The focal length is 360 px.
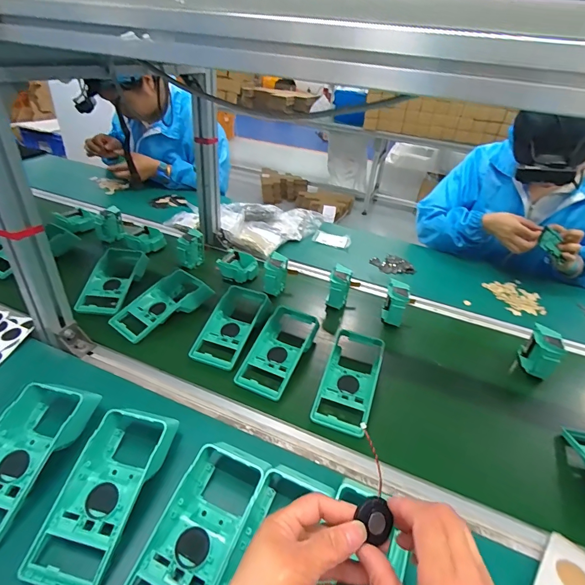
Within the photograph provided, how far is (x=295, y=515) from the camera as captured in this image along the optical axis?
277 mm

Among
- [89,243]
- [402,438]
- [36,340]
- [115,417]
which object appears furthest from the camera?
[89,243]

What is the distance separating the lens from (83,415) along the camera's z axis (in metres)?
0.47

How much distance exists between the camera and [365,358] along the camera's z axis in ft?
2.10

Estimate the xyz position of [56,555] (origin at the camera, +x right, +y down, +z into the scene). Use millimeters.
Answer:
(-248, 276, 381)

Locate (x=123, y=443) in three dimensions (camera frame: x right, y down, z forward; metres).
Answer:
(-0.225, 0.201, 0.484)

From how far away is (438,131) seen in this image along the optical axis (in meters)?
2.54

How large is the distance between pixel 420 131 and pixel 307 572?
2.81m

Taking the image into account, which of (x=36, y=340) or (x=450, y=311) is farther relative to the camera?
(x=450, y=311)

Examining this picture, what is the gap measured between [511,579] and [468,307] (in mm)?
535

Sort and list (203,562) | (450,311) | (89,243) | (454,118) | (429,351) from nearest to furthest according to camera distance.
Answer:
(203,562) → (450,311) → (89,243) → (429,351) → (454,118)

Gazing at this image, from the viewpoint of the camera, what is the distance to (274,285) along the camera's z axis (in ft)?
2.53

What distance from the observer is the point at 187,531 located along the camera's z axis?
0.38 m

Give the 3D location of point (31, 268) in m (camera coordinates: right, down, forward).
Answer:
(-0.376, -0.035, 0.524)

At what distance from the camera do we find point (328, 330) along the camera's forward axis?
770 mm

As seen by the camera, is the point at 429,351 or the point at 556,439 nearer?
the point at 556,439

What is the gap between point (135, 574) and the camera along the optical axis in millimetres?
352

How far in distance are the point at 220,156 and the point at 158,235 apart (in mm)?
501

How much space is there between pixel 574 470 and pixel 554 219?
66.3 centimetres

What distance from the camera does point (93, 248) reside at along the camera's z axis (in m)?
0.94

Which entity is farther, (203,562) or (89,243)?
(89,243)

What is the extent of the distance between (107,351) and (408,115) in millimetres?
2551

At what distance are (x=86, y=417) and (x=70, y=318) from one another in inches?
7.69
